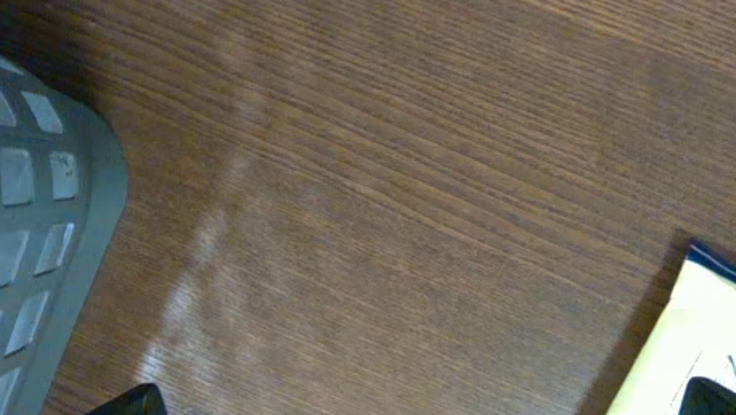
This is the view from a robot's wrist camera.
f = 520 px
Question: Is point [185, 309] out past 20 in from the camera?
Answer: no

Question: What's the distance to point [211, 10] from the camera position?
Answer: about 25.0 cm

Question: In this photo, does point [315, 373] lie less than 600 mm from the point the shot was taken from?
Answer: yes

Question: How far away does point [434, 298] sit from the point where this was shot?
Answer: about 23.5 cm

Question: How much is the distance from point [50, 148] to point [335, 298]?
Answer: about 12.7 cm

